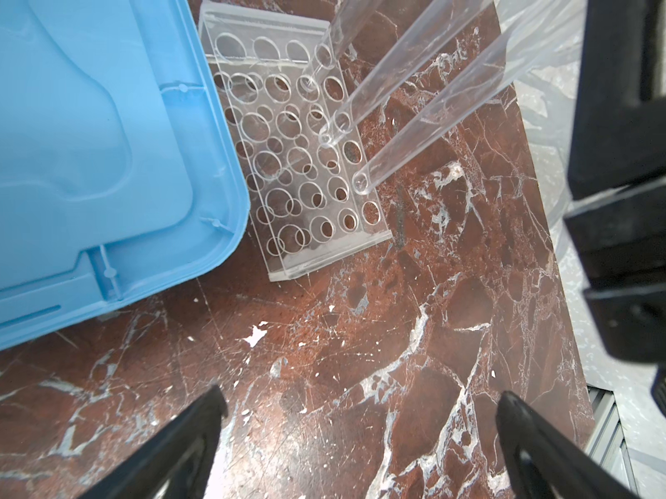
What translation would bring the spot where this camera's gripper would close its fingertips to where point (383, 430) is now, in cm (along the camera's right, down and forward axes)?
(3.0, 7.4, 11.0)

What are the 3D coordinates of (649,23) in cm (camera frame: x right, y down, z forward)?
(7.1, -4.7, 5.6)

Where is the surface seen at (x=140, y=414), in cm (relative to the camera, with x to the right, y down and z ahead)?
(-9.0, 7.3, 14.2)

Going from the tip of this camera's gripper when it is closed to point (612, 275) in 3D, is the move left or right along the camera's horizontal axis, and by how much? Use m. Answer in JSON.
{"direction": "right", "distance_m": 0.050}

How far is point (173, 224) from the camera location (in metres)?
0.153

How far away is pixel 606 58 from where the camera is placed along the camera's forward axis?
5.9 cm

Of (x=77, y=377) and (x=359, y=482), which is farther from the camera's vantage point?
(x=359, y=482)

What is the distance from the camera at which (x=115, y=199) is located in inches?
5.60

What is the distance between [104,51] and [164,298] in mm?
116

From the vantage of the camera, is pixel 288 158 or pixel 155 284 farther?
pixel 288 158

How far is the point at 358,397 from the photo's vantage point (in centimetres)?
19.7

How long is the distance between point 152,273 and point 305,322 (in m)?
0.087

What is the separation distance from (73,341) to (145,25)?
0.490 ft

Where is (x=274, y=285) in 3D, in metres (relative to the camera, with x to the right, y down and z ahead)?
(-0.035, 0.021, 0.179)

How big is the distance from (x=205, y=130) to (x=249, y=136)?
2.4 centimetres

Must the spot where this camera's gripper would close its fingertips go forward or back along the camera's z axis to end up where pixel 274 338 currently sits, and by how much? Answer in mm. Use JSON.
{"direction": "forward", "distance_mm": 81}

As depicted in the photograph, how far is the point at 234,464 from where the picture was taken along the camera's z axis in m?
0.158

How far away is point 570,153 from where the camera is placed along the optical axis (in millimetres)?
64

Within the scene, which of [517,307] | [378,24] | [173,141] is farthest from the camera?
[517,307]

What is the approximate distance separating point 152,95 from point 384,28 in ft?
0.669

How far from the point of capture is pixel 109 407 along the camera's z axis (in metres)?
0.138

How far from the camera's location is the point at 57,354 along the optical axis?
0.433ft

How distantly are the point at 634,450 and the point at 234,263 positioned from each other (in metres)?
0.657

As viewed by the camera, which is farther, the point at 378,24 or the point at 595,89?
the point at 378,24

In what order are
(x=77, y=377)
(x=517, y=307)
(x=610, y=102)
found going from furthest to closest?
(x=517, y=307) > (x=77, y=377) > (x=610, y=102)

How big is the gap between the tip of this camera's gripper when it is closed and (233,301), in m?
0.100

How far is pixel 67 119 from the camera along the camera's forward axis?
0.451 ft
